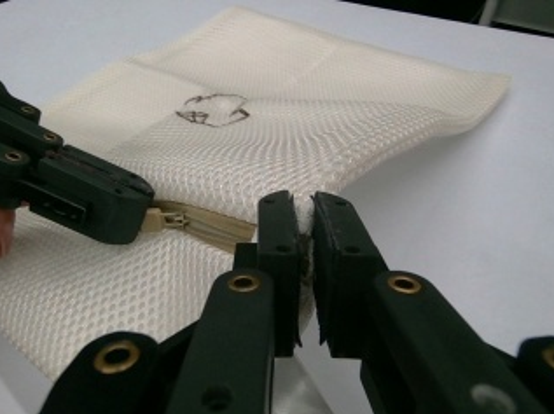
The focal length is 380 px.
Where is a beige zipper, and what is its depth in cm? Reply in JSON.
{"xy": [205, 226], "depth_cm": 14.4}
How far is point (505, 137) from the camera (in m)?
0.265
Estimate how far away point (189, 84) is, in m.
0.320
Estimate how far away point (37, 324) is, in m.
0.128
